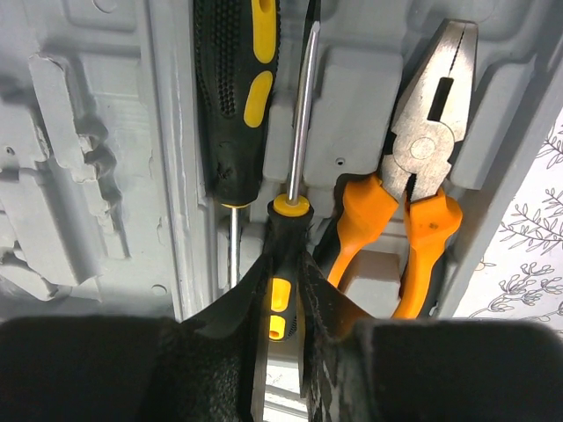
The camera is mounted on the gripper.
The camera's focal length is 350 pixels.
Cutting away the image from the bottom up, is the screwdriver near (235, 31) gone before the orange-handled pliers near (428, 123)?
=> no
Splitting the photo into two halves along a vertical line through the gripper, is the orange-handled pliers near (428, 123) found in the left or right part?
=> right
To widen the gap between the screwdriver near (235, 31) and the orange-handled pliers near (428, 123) by nudging only the orange-handled pliers near (428, 123), which side of the orange-handled pliers near (428, 123) do you touch, left or right, in the camera's view?
=> left
If I add a logo on one half, which half keeps it off the part of the grey plastic case near (112, 228), left or right?
=> right
Which side edge, right or left, would the grey plastic case near (112, 228) leave the frame through if it took the shortest horizontal path out?
=> left
